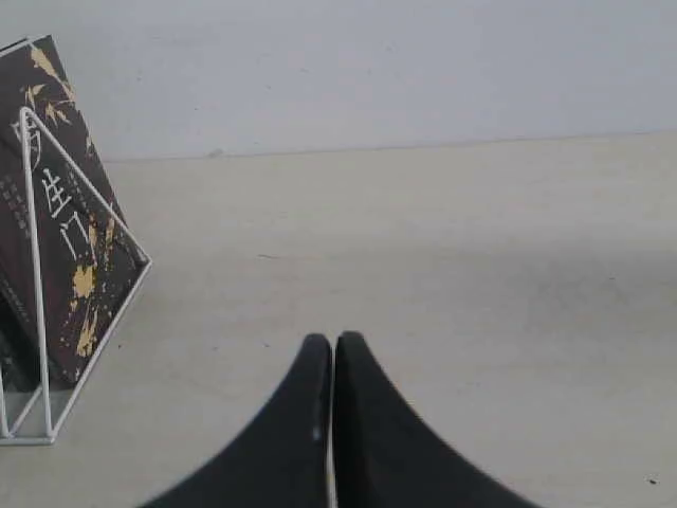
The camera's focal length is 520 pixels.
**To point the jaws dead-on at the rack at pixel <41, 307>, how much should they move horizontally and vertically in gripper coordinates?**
left by 18 centimetres, down by 9 centimetres

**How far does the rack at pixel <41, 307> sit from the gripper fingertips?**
28 centimetres

